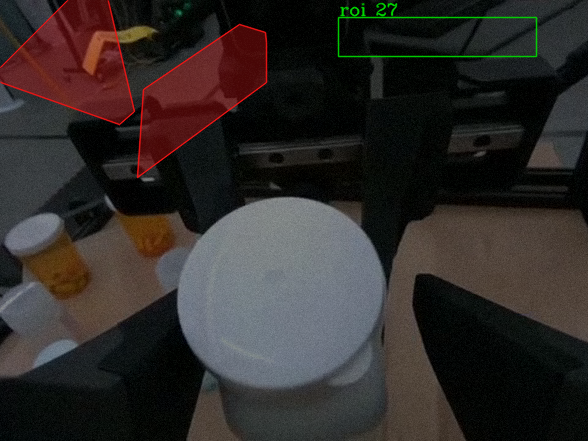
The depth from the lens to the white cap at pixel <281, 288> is 77 mm.
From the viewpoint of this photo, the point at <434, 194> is 161 mm away.
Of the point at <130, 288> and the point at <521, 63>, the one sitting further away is the point at <130, 288>.
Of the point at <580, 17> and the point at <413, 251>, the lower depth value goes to the point at <413, 251>.
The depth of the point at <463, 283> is 486 mm.
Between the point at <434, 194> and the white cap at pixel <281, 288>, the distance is 105 mm.
